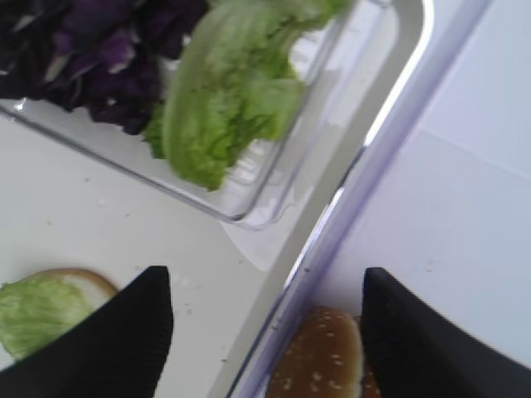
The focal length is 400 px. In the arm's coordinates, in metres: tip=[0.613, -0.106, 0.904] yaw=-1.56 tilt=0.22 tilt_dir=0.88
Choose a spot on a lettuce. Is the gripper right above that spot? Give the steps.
Lettuce: at (41, 308)
Spot straight below the gripper: (301, 193)
Gap right in the image ≈ -0.156 m
Gap up in the image ≈ -0.074 m
Image right, in the arm's axes = (cos(yaw), sin(yaw)) = (cos(-1.56), sin(-1.56)) = (0.011, -1.000)
Image up, in the arm's axes = (-sin(yaw), cos(yaw)) = (1.000, 0.011)
Move = gap right * image right + gap up * image up = -0.156 * (0.011, -1.000) + (-0.074) * (1.000, 0.011) = (-0.076, 0.155) m
Target = tip + move = (0.613, -0.106) + (-0.076, 0.155) = (0.537, 0.049) m
Distance to move = sqrt((-0.076)^2 + 0.155^2) = 0.173 m
Lined up (within 0.02 m)? 0.173 >= 0.02, so no
